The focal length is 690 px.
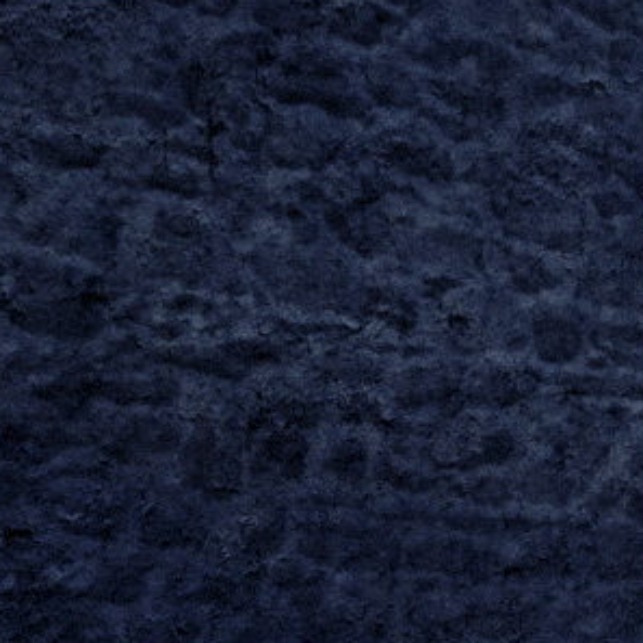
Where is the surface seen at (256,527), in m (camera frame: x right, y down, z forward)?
(-0.22, 0.70, 2.26)

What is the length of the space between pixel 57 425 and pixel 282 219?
0.99m

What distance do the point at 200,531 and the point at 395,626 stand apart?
87cm

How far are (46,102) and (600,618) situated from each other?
9.42 feet

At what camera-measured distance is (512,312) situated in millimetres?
2829

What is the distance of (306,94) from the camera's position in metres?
2.47

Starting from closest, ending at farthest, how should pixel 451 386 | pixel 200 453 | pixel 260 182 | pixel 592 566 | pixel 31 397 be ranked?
1. pixel 31 397
2. pixel 200 453
3. pixel 260 182
4. pixel 451 386
5. pixel 592 566

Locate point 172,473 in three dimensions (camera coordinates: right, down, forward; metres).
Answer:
(-0.48, 0.48, 2.13)

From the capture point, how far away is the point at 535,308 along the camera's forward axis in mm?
2884

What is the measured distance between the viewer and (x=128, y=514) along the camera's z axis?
2.05 metres

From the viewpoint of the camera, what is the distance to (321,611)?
92.8 inches

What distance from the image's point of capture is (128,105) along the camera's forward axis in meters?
2.16

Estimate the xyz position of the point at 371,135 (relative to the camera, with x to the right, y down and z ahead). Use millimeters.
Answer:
(136, -596, 2577)

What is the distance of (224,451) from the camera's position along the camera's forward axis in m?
2.23

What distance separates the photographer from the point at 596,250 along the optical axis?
305cm

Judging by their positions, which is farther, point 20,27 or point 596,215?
point 596,215

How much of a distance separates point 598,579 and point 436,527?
0.86 meters

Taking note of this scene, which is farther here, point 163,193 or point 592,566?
point 592,566

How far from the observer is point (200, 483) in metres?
2.18

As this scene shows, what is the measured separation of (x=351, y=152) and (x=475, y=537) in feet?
4.83

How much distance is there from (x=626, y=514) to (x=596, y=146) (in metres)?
1.47

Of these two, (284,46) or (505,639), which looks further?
(505,639)

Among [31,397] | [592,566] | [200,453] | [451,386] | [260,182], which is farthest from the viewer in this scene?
[592,566]
